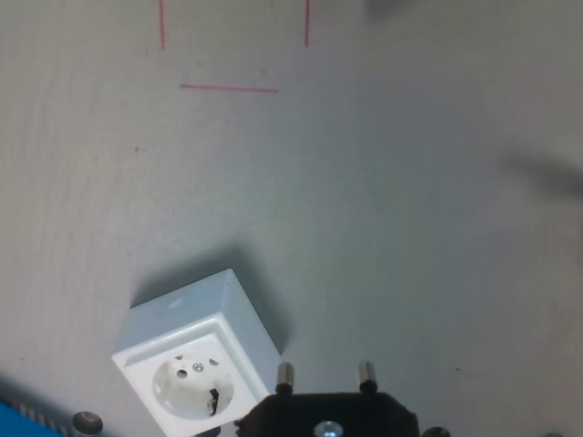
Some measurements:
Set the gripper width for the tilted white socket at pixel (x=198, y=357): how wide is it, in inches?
2.9 inches
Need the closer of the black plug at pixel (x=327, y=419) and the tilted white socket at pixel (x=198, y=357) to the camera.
the black plug
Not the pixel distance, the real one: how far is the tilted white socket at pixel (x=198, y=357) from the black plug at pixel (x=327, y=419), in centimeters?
24.4 centimeters
